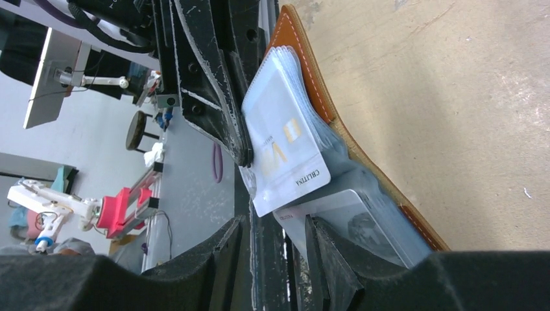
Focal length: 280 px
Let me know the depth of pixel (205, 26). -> Around 6.7 in.
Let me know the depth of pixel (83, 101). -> Around 103.4 in.
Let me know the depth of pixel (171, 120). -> Around 34.4 in.
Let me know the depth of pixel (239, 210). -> Around 17.2 in.
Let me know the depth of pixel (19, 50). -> Around 41.5 in.
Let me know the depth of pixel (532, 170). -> Around 7.1 in.
